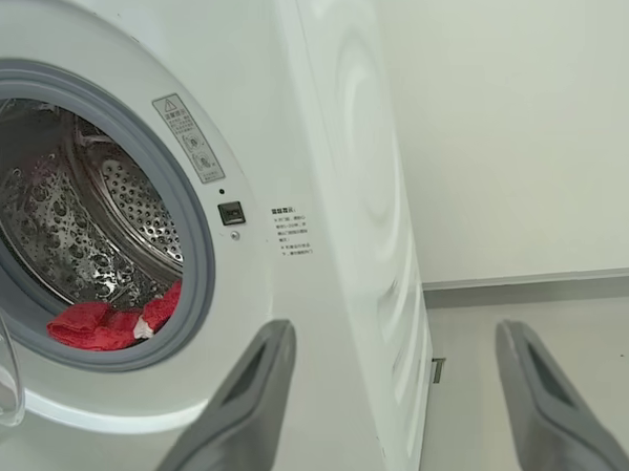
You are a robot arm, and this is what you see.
Relative to the camera, the spot at [475, 385] sits at a depth of 85.1 cm.
The depth offset of the spot at [399, 133] relative to the spot at [22, 200] is 32.7 cm.
Relative to the camera, the spot at [57, 339] sits at a depth of 60.8 cm.
